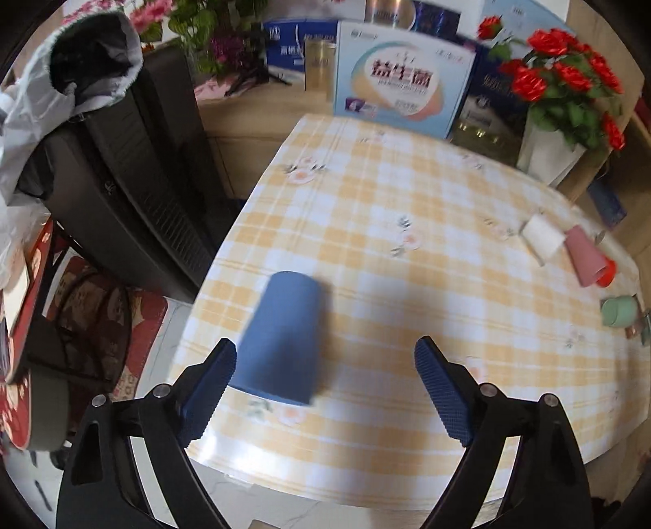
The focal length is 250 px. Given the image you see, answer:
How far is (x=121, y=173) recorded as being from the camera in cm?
27.7

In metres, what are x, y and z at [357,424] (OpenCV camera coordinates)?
(0.030, 0.141, 0.198)

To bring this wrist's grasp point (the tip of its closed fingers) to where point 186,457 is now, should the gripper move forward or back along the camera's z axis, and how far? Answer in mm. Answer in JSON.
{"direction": "back", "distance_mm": 86}

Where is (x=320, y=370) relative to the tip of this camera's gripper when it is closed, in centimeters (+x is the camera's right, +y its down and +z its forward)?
(-0.3, 5.9, 9.1)

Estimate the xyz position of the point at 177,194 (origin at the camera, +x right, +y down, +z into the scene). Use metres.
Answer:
(-0.306, -0.159, 0.442)

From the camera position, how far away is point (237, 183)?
621mm

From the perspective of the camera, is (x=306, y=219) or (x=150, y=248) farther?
(x=150, y=248)

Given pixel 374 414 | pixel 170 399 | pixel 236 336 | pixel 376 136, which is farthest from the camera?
pixel 376 136

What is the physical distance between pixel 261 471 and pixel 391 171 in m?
0.420

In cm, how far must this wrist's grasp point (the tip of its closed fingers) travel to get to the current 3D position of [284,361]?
5.3

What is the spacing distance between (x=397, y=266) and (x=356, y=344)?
102 mm

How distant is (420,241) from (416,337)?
4.83 inches

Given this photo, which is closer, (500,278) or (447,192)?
(500,278)

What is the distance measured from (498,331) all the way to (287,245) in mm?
273

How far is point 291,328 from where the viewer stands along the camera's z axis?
182 millimetres

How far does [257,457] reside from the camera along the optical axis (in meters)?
0.177

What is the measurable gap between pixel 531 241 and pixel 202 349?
46.6cm

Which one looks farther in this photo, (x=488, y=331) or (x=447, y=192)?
(x=447, y=192)

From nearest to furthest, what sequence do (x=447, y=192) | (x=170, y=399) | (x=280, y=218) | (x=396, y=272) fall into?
(x=170, y=399) → (x=396, y=272) → (x=280, y=218) → (x=447, y=192)

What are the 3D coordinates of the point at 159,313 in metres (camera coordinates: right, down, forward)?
(-0.560, 0.145, 0.712)

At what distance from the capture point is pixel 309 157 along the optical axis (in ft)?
1.205

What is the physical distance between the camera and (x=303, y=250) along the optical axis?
11.11 inches

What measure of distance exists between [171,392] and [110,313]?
981mm

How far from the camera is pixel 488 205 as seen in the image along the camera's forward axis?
34.1 cm

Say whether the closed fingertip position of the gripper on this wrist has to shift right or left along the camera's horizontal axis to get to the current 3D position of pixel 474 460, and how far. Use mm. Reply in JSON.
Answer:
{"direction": "right", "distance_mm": 40}

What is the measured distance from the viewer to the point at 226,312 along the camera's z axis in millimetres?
245

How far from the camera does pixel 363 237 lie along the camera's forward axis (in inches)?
11.56
